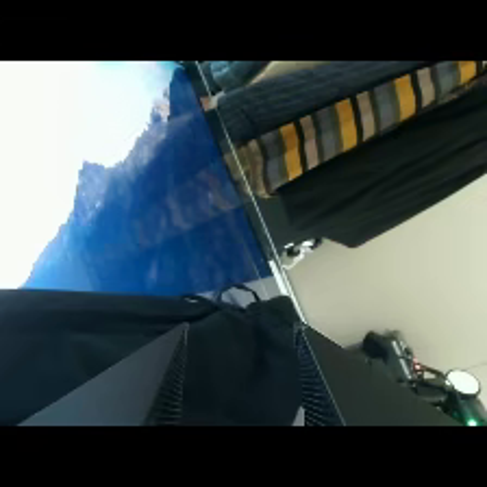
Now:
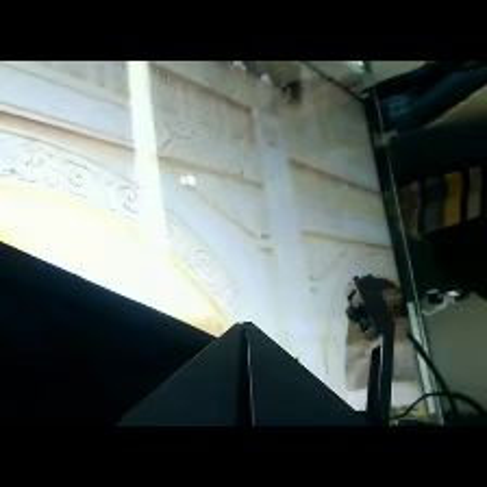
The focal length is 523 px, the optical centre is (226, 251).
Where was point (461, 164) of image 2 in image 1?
[292, 116]
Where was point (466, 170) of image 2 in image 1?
[297, 121]
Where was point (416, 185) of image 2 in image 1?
[255, 144]
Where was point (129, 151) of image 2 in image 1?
out of view
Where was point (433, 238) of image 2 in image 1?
[281, 192]
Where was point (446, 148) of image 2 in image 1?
[276, 103]
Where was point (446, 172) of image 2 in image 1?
[280, 126]
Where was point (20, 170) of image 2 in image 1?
out of view
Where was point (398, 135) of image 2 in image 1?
[228, 97]
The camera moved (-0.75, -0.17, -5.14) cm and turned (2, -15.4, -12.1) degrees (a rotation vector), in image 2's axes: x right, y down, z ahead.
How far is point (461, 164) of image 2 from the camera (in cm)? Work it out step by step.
Same point in image 1: (292, 116)
Lens distortion: small
Without the rotation = (292, 116) rotated by (-2, 15.4, 12.1) degrees = (469, 159)
Disparity in x = 469 − 461 = 8 px, too small to triangulate
Depth ≈ 102.0 cm
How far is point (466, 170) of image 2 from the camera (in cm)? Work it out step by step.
Same point in image 1: (297, 121)
Lens distortion: small
Without the rotation = (297, 121) rotated by (-2, 15.4, 12.1) degrees = (474, 165)
Disparity in x = 474 − 466 = 8 px, too small to triangulate
Depth ≈ 101.9 cm
